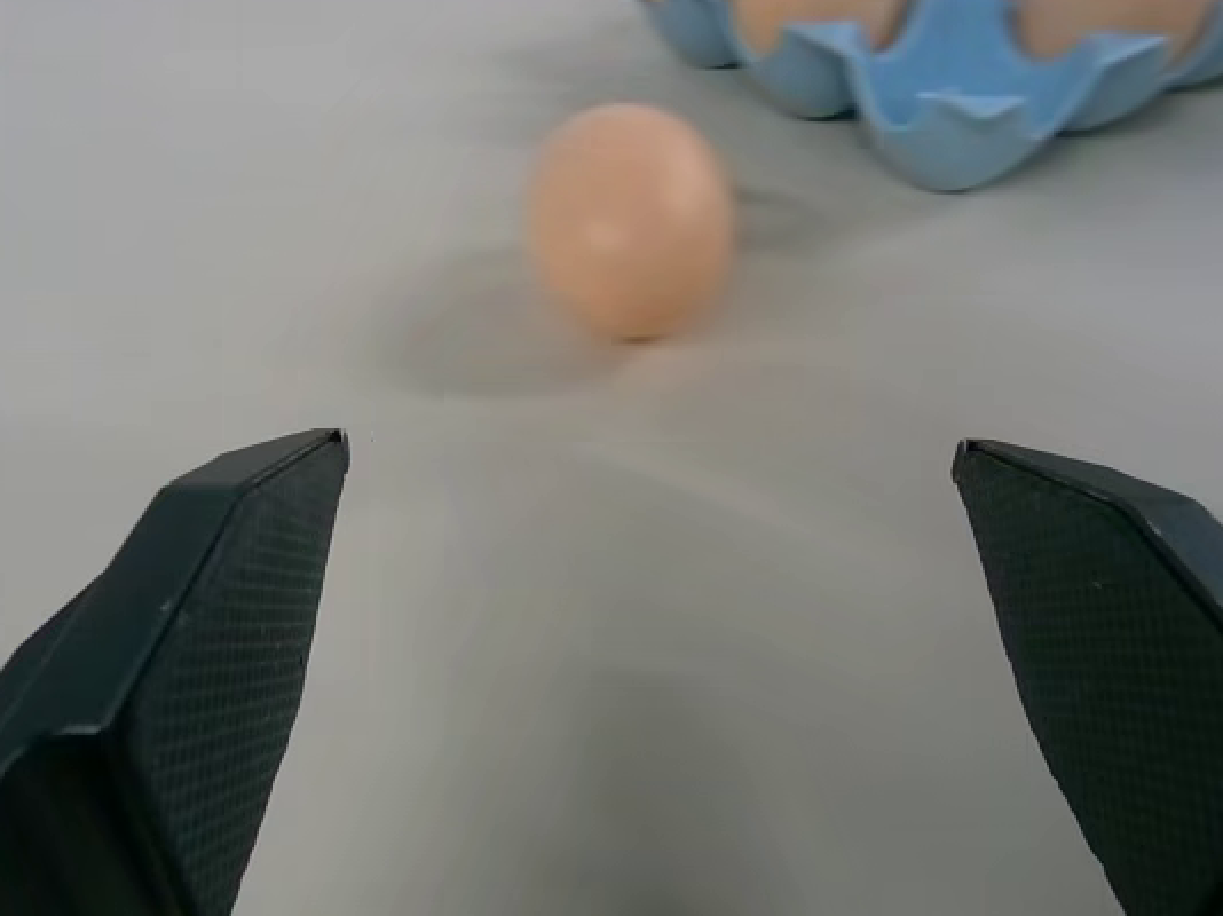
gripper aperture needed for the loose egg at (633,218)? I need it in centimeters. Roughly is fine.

4

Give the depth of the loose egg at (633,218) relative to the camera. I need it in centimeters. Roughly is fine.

16

